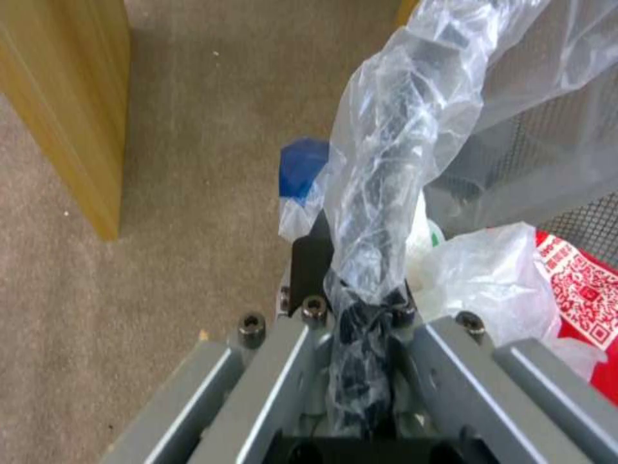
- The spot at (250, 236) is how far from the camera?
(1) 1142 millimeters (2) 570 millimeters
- 2
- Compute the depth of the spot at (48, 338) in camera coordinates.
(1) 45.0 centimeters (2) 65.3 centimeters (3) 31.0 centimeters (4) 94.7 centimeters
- 1
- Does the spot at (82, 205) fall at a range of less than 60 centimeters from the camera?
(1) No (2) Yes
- 2
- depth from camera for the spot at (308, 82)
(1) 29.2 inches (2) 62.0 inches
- 1
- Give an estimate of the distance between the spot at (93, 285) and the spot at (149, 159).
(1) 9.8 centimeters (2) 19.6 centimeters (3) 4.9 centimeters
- 2
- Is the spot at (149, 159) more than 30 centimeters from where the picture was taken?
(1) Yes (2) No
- 1
